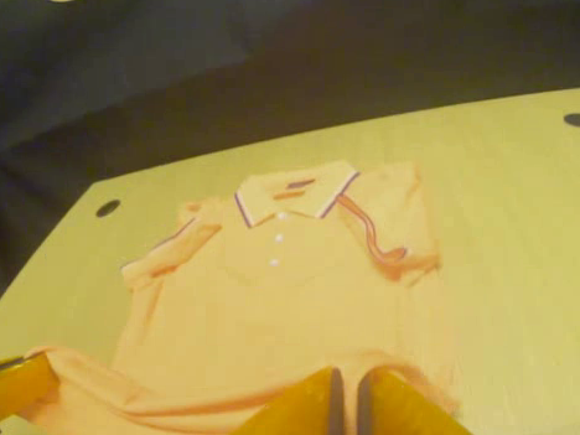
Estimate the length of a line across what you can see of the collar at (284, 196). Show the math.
Real size ≈ 15.6 cm
Edges: (237, 204), (347, 186)
Size in pixels = √((347 - 237)² + (204 - 186)²) = 111 px
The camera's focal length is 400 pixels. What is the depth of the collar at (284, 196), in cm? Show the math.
Distance = focal length · real size / size in pixels = 400 · 15.6 / 111 = 56.2 cm
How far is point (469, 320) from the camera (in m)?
0.315
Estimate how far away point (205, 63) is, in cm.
61.8
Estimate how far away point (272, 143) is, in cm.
71.9
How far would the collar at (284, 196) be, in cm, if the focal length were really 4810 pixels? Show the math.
Distance = focal length · real size / size in pixels = 4810 · 15.6 / 111 = 676.0 cm
